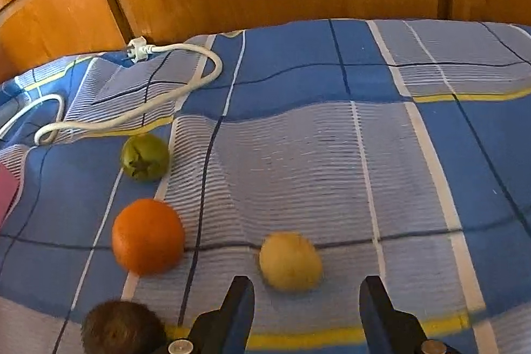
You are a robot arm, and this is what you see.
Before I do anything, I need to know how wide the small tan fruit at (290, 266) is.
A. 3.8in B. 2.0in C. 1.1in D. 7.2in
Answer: C
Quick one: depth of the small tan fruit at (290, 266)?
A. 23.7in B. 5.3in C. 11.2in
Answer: B
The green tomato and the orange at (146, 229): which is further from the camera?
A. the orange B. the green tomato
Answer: B
